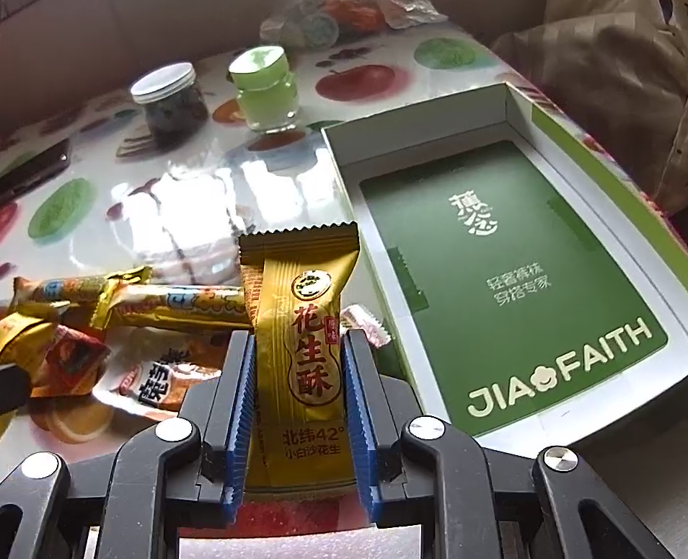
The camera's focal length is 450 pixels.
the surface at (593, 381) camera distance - 17.6 centimetres
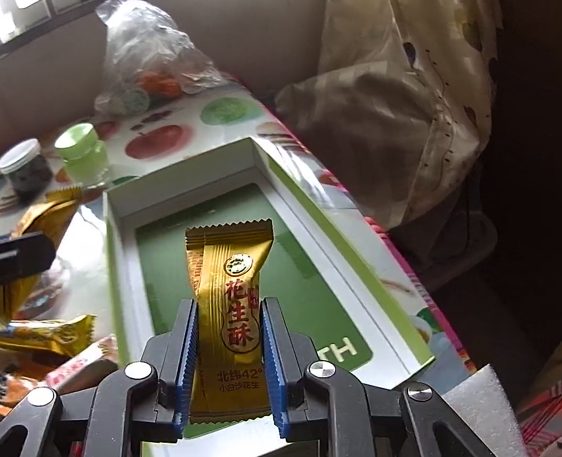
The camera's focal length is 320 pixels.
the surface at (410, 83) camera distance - 49.8 centimetres
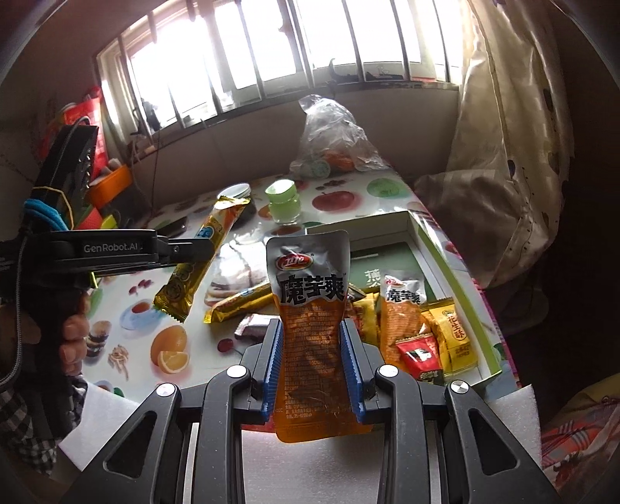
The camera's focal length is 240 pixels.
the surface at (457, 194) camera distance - 51.0 centimetres
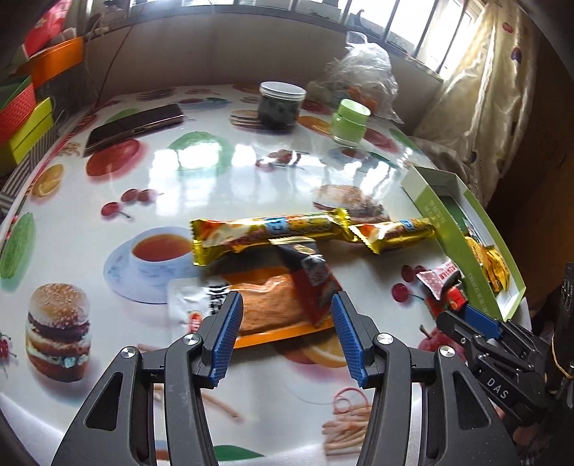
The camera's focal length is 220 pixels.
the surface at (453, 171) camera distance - 53.4 centimetres
